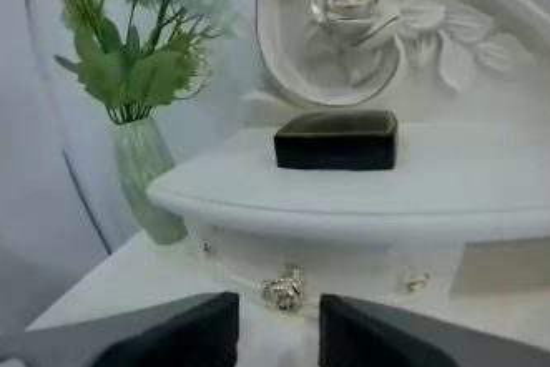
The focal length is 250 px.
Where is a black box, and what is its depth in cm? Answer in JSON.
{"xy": [336, 141], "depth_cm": 12.7}
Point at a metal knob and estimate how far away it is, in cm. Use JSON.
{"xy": [279, 288], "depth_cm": 12.7}
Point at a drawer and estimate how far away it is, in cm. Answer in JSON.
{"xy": [326, 253], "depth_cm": 12.1}
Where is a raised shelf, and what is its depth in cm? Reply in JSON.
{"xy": [494, 188], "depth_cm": 9.3}
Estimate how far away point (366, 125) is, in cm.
13.7
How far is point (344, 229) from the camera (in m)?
0.094
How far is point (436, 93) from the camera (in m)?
0.178
